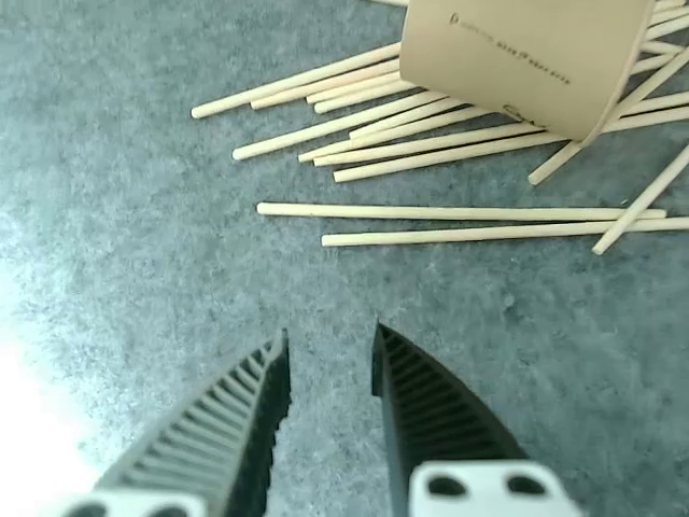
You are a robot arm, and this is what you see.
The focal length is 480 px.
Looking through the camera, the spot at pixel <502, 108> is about 8.3 inches away.
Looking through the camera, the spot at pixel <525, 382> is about 8.9 inches away.
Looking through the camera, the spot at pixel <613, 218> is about 9.0 inches away.
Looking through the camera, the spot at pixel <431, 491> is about 2.9 inches away.
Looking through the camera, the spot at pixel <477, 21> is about 7.4 inches away.
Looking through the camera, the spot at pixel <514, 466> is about 3.0 inches away.
